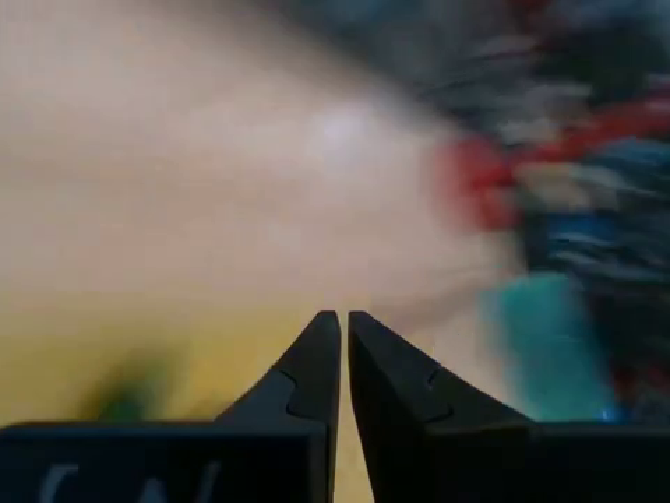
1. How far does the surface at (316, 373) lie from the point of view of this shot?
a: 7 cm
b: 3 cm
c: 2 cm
a
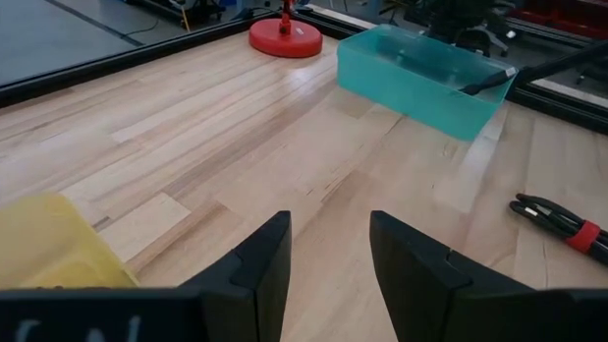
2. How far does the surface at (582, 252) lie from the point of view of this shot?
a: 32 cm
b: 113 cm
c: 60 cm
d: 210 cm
a
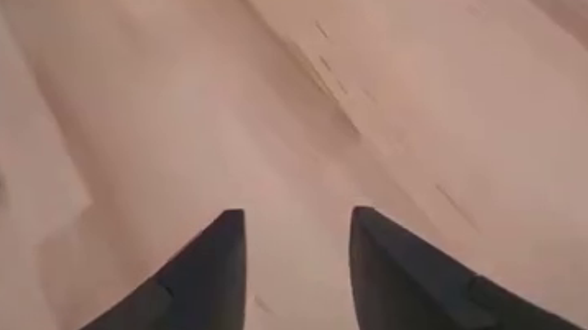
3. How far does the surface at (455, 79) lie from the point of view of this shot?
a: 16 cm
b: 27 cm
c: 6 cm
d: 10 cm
b
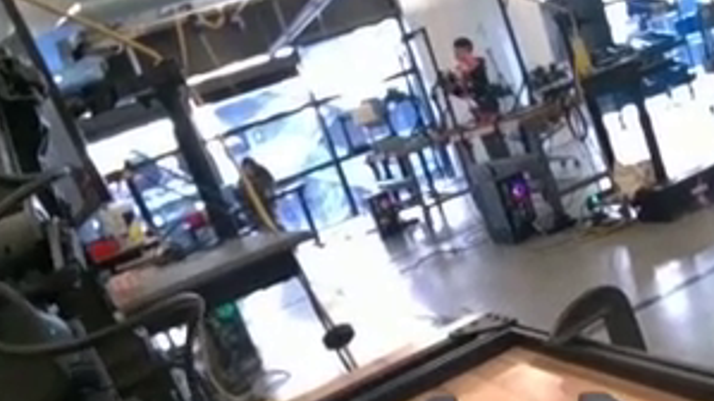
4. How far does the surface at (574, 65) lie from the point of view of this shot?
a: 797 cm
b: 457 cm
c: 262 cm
b
